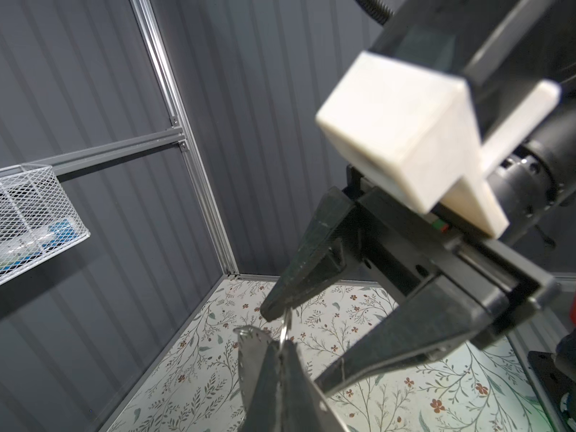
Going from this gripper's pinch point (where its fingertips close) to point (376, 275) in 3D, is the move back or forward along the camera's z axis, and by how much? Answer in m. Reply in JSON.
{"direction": "forward", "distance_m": 0.070}

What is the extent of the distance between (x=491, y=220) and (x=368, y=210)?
48 mm

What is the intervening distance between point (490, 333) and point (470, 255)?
3.6 centimetres

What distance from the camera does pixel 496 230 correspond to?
9.7cm

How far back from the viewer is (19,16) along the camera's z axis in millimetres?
380

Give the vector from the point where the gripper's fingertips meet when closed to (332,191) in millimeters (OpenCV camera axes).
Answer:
(29, -64, 46)

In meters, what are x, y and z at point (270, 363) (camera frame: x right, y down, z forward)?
(-0.006, 0.045, 0.079)

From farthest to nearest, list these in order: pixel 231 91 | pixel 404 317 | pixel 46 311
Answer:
pixel 231 91, pixel 46 311, pixel 404 317

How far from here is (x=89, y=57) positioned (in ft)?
1.559

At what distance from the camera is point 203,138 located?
2.283ft

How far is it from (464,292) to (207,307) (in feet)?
2.338

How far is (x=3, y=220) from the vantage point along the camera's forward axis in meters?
0.303

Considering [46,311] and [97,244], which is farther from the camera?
[97,244]

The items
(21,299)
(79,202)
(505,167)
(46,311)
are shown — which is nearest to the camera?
(505,167)

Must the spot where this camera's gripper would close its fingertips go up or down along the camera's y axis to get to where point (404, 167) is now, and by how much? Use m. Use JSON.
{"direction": "up", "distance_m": 0.061}

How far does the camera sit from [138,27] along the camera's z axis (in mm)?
576

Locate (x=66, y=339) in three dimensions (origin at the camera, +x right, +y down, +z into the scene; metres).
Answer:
(-0.409, 0.213, 0.432)

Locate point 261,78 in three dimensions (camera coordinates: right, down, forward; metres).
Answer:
(-0.064, -0.307, 0.576)

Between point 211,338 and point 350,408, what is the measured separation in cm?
35.0

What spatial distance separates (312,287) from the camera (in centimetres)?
15.5

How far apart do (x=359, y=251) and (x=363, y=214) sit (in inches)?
1.54

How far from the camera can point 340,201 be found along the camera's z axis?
135 mm

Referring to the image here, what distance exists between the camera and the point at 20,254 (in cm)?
30.8

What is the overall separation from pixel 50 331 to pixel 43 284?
0.260 ft

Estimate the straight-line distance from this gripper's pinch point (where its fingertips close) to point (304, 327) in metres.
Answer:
0.516

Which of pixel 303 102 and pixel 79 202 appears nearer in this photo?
pixel 79 202
